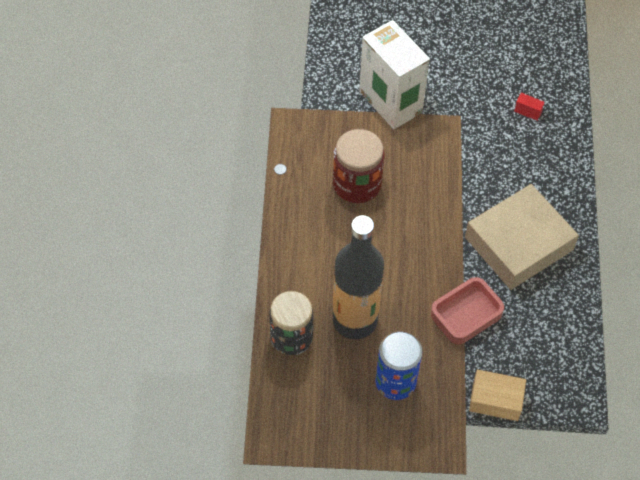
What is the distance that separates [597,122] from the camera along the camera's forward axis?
11.276ft

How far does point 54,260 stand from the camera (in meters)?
3.193

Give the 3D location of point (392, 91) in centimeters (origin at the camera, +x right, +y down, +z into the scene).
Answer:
(12.7, -26.1, 221.0)

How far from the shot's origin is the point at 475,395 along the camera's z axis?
1984 mm

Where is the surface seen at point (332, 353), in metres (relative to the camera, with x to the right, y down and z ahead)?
(0.020, 0.186, 2.059)

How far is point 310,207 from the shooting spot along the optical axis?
7.225ft

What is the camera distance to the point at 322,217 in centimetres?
219.2

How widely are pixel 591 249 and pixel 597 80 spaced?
1.452 m

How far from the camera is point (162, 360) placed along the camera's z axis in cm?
305.5

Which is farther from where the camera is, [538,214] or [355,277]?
[538,214]

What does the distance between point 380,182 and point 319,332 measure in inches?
11.66

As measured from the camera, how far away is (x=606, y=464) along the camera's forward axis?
2.935 m

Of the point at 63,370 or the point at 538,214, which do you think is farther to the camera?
the point at 63,370

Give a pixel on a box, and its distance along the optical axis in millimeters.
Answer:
(521, 236), 2121 millimeters

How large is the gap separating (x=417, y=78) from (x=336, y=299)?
1.487 feet

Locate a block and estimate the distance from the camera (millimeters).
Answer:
(497, 395), 1985 millimeters

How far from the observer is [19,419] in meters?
2.972

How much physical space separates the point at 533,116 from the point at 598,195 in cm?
107.6

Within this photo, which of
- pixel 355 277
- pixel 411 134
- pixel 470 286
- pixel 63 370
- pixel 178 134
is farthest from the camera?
pixel 178 134
